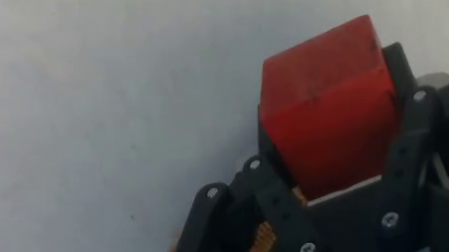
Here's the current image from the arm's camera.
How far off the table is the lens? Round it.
0.36 m
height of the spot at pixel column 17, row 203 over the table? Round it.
0.00 m
